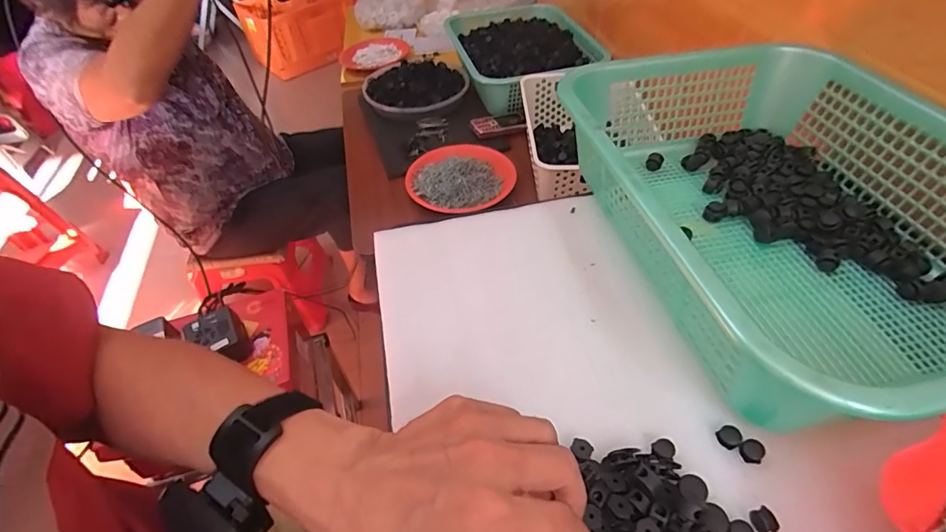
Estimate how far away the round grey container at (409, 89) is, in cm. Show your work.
Endpoints: (364, 100), (468, 78)
Physical span ≈ 23.6 cm
Span in the image = sqrt((468 - 364)^2 + (100 - 78)^2) = 106 px
Focal length ≈ 470 px
Distance from the camera = focal length * physical span / span in the image = 470 * 23.6 / 106 = 104.6 cm
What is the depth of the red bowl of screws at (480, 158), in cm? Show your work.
Endpoints: (404, 179), (517, 179)
Physical span ≈ 20.2 cm
Span in the image = 517 - 404 = 113 px
Distance from the camera = focal length * physical span / span in the image = 470 * 20.2 / 113 = 84.0 cm
